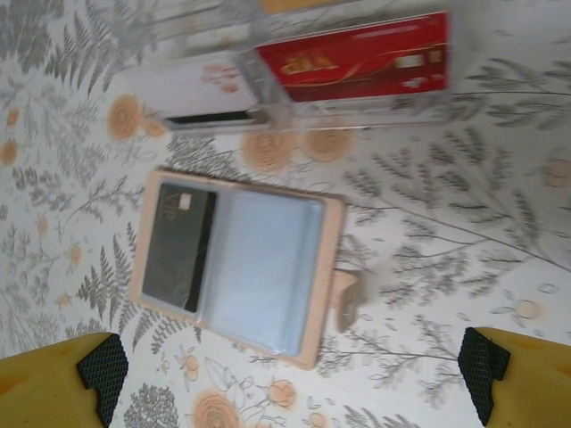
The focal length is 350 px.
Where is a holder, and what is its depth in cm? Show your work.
Pixel: (263, 272)
Opposite edges: (237, 343), (262, 186)
Span in the image = √((262 - 237)² + (343 - 186)²) = 159 px
True span ≈ 10.3 cm
Depth = focal length × true span / span in the image = 350 × 10.3 / 159 = 22.7 cm
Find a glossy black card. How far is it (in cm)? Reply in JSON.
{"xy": [176, 245], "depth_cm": 25.1}
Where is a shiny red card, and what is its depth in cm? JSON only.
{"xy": [357, 56], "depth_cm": 17.0}
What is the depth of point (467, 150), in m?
0.183
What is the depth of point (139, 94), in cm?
23.1
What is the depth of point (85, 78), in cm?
32.5
